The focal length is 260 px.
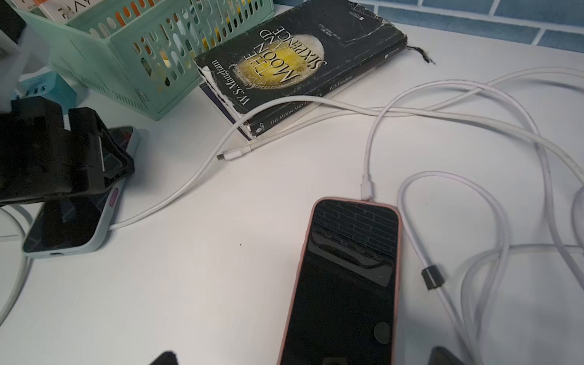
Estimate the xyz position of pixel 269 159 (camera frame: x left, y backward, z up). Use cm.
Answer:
(2.4, -28.2, 2.1)

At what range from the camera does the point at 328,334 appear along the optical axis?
17.0 centimetres

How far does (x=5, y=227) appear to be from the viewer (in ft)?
0.907

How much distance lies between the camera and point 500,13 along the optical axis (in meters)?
0.347

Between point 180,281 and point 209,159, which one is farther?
point 209,159

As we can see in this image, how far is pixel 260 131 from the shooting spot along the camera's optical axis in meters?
0.286

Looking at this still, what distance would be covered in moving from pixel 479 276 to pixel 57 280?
35.3cm

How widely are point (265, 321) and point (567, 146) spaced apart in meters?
0.309

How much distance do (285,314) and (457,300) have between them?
0.125 meters

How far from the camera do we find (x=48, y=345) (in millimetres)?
199

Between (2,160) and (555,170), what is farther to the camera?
(555,170)

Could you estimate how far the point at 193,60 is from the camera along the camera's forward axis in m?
0.350

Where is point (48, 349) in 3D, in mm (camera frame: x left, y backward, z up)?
(192, -197, -123)

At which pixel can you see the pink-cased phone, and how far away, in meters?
[344,292], 0.184 meters

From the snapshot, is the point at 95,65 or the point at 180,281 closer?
the point at 180,281

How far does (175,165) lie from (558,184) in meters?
0.366

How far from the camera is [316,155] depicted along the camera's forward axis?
277mm

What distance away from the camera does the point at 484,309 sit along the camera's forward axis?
0.172 metres
